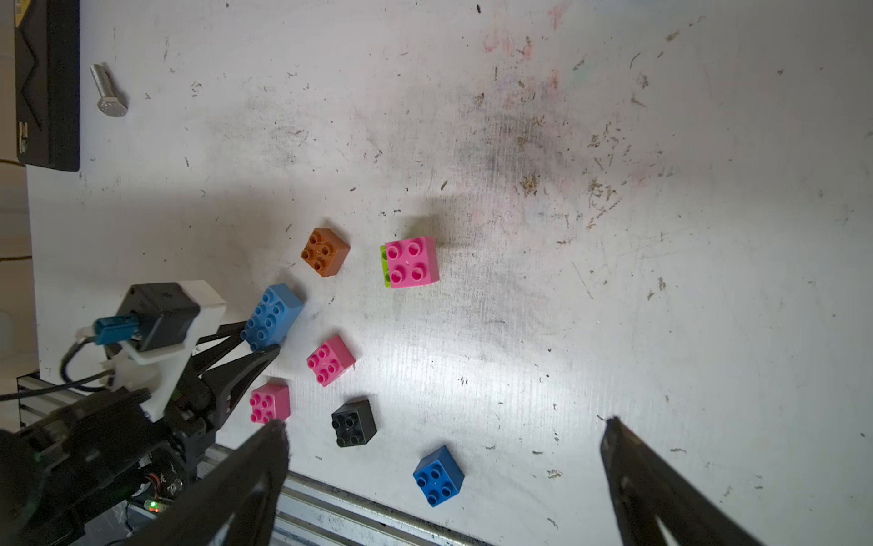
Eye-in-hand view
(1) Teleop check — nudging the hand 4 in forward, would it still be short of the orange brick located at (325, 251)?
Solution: yes
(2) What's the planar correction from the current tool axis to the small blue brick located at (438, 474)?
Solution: left: 0.3 in and down: 7.2 in
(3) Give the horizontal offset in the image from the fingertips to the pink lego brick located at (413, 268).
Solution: left: 0.9 in
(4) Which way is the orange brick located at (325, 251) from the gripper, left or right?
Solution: left
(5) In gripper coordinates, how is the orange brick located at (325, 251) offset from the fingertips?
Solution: left: 4.5 in, down: 1.1 in and forward: 7.8 in
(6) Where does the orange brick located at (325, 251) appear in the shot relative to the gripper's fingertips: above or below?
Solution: above
